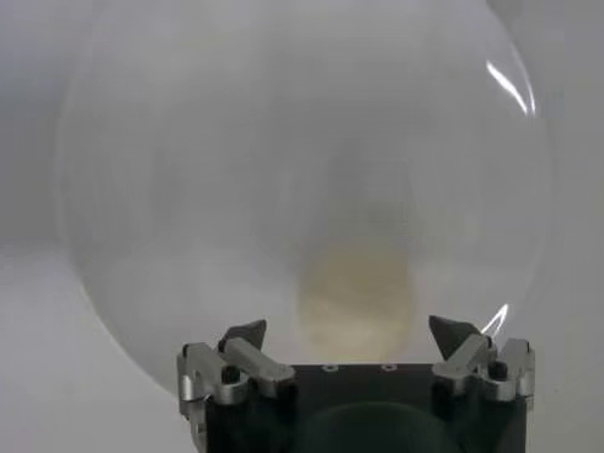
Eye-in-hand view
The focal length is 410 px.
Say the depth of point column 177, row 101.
24 centimetres.

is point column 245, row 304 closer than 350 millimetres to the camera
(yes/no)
Yes.

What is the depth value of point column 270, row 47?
25 centimetres.

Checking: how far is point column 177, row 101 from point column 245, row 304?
13 centimetres.

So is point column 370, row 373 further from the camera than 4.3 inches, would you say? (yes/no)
Yes.

